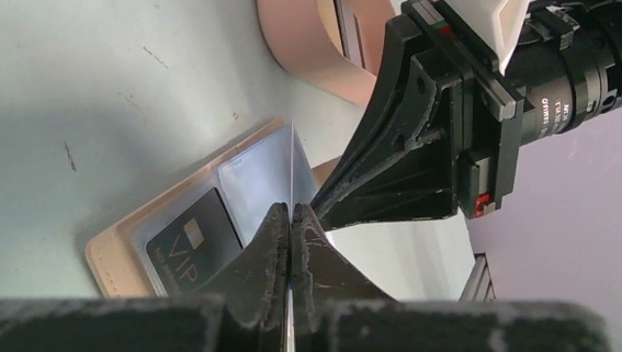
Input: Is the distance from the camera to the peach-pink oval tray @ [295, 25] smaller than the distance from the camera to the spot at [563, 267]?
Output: yes
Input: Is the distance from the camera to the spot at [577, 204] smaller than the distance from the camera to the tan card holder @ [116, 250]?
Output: no
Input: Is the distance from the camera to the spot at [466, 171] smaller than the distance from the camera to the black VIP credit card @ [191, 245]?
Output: no
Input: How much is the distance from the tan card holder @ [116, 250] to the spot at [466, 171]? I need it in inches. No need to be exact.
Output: They're about 6 inches apart.
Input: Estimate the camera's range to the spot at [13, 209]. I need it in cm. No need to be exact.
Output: 14 centimeters, roughly.
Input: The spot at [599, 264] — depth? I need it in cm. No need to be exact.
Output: The spot at [599, 264] sits about 72 centimeters away.
